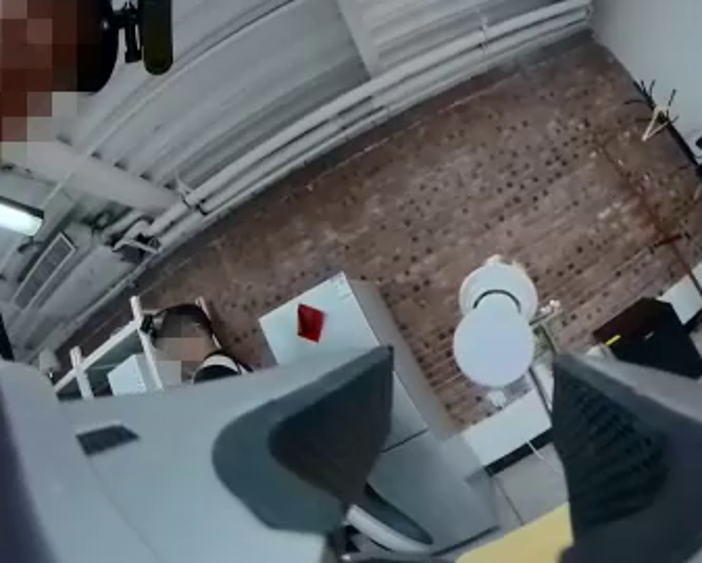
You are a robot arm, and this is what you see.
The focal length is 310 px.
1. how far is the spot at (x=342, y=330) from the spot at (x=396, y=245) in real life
Approximately 2.6 ft.
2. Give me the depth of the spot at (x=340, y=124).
Looks like 6.6 ft.
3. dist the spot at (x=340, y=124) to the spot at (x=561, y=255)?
About 5.7 ft.
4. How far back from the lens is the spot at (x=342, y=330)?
Roughly 5.2 ft.
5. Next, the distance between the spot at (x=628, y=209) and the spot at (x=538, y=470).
Estimated: 6.0 ft.
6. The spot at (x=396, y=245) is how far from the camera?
7.0 ft or so.
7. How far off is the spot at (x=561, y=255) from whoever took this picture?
Roughly 5.6 ft.
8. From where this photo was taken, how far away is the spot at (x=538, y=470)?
5.2 ft, roughly.
